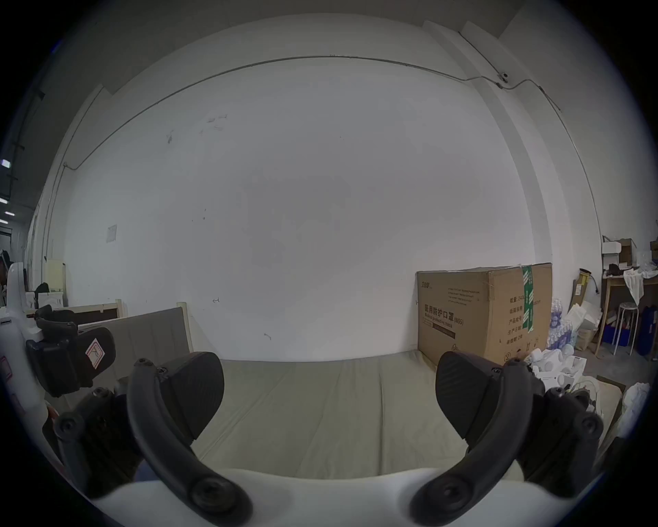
1. Could you work out the distance between the surface at <189, 344> and the surface at <305, 207>?
120.7 cm
2. I need to know which of the surface at <209, 217> and the surface at <233, 388> is farther from the camera.
The surface at <209, 217>
3. What's the camera's distance to the surface at <494, 254>?
111.7 cm
4. Please estimate how far the surface at <494, 254> lies from the surface at <367, 175>.
110.8 cm
5. What's the distance to the surface at <305, 207> from the camera position?
112.6 cm
6. How far is the surface at <233, 388> away from the surface at <209, 217>?
103.8 cm
7. Find the distance between the surface at <309, 261> and the camera.
111.0 cm
8. From the camera, how far is the surface at <189, 344>?
103.0 cm
